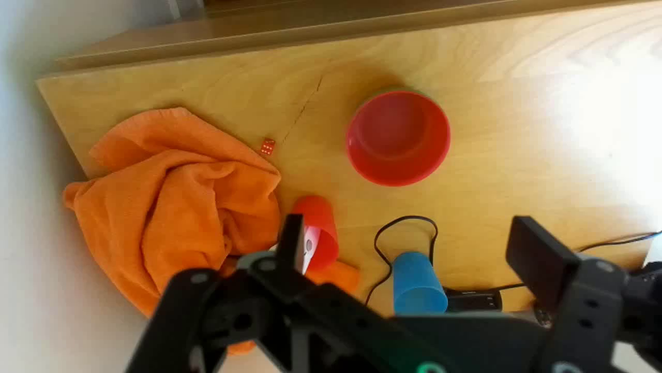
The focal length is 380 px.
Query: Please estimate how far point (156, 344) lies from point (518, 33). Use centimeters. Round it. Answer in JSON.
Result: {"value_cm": 46}
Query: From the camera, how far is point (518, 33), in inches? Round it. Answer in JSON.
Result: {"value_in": 16}
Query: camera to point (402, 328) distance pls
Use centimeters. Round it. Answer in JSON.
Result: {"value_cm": 8}
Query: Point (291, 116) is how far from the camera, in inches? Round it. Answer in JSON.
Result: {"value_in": 19}
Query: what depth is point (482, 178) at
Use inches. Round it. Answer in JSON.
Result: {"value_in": 20}
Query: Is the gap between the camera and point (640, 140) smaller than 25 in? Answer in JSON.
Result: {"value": true}
